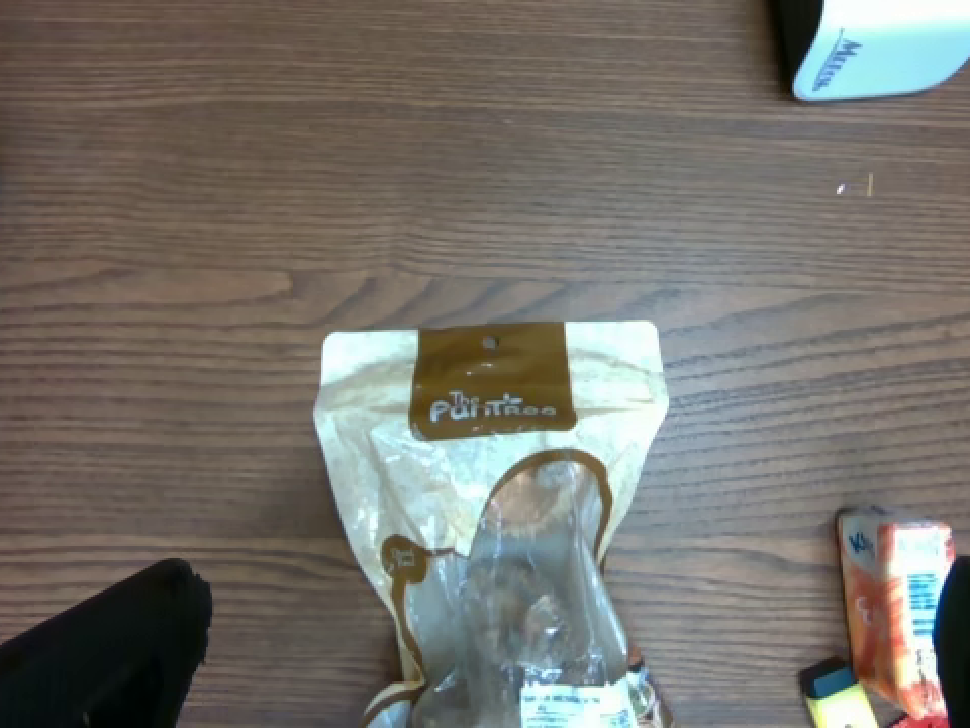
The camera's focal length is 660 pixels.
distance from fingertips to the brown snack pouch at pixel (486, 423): 7.1 in.
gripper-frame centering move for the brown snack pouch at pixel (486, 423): 1.1 in to the left and 2.8 in down.
